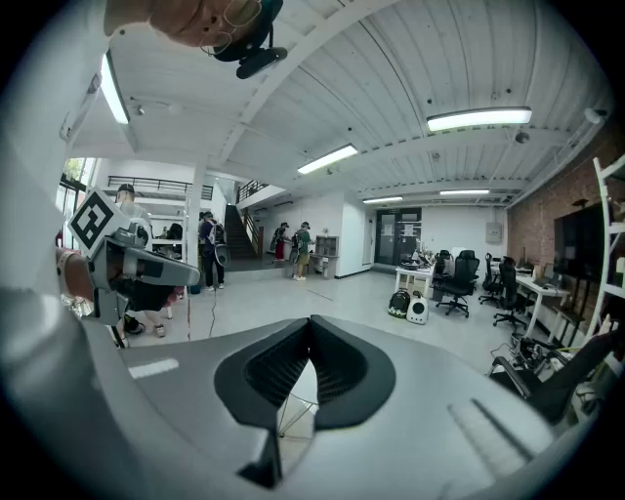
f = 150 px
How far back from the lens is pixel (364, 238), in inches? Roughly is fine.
about 198 inches
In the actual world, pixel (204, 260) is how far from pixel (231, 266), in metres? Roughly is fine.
about 1.26 metres
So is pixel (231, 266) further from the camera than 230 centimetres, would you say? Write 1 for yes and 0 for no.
1
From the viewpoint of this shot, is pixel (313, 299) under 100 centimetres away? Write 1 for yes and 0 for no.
0
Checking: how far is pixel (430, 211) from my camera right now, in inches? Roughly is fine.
about 158 inches
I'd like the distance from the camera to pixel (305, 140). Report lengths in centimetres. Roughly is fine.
about 212 centimetres
